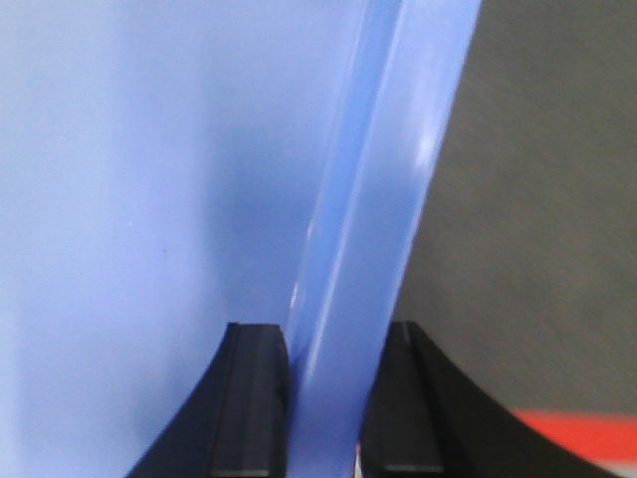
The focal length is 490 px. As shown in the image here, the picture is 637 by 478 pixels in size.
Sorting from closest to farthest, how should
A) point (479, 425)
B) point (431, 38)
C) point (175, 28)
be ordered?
point (479, 425), point (431, 38), point (175, 28)

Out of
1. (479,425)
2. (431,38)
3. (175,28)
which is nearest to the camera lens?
(479,425)

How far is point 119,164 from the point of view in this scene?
0.149m

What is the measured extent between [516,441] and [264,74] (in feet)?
0.393

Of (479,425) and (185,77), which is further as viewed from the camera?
(185,77)

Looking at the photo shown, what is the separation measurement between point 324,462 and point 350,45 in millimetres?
115

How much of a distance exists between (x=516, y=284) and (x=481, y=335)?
0.115 ft

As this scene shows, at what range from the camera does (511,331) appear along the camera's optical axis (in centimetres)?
28.0

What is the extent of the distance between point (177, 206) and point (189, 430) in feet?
0.297

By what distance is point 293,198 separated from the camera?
159 millimetres

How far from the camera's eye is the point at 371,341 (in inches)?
3.76

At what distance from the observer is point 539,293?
0.282 metres

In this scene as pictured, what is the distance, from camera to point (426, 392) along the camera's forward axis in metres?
0.085

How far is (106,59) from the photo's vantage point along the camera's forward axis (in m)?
0.144

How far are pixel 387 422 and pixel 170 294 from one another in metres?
0.098

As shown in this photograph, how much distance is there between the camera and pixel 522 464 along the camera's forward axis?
6.3cm

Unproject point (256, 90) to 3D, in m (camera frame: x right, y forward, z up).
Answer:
(-0.019, 0.151, 0.041)

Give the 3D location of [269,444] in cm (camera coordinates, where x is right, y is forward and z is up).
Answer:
(-0.7, 7.3, -3.3)

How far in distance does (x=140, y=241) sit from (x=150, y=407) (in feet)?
0.187

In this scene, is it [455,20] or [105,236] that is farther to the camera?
[105,236]

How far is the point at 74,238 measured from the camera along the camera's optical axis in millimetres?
151

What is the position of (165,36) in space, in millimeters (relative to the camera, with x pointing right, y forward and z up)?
(-45, 145, 55)

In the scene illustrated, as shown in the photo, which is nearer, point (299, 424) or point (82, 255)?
point (299, 424)
